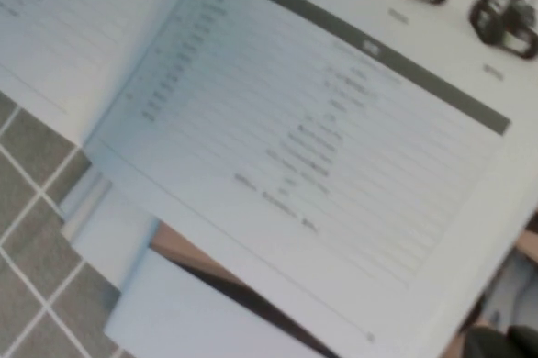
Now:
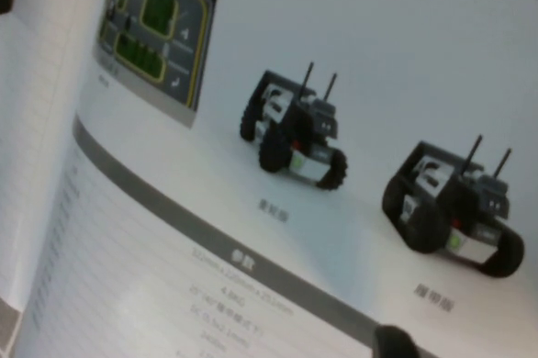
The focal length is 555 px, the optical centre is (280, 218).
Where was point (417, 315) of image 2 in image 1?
[481, 81]
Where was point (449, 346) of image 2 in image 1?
[498, 98]
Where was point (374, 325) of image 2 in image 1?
[454, 88]
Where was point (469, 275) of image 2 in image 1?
[513, 58]
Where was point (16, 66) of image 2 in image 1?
out of view
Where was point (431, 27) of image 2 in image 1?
out of view
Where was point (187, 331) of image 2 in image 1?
[316, 100]
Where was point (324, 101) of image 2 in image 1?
out of view
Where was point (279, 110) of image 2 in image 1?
out of view
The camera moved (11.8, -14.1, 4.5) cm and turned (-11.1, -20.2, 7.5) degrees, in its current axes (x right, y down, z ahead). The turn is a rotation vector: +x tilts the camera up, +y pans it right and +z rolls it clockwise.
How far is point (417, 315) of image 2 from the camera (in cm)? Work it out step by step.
Match in image 1: (481, 81)
Lens distortion: small
Without the rotation = (481, 81) rotated by (11.1, 20.2, -7.5) degrees = (743, -140)
Shift in y = -140 - 315 = -455 px
Pixels from centre = -140 - 218 = -358 px
Depth = (focal length × move down - pixels from centre × move ahead) / shift = (555 × (-14.1) - (-358) × 4.5) / (-455) = (-7825.5 - (-1611)) / (-455) = -6214.5 / (-455) = 13.7 cm
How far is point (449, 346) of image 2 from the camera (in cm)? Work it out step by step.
Match in image 1: (498, 98)
Lens distortion: small
Without the rotation = (498, 98) rotated by (11.1, 20.2, -7.5) degrees = (772, -123)
Shift in y = -123 - 346 = -469 px
Pixels from centre = -123 - 218 = -341 px
Depth = (focal length × move down - pixels from centre × move ahead) / shift = (555 × (-14.1) - (-341) × 4.5) / (-469) = (-7825.5 - (-1534.5)) / (-469) = -6291 / (-469) = 13.4 cm
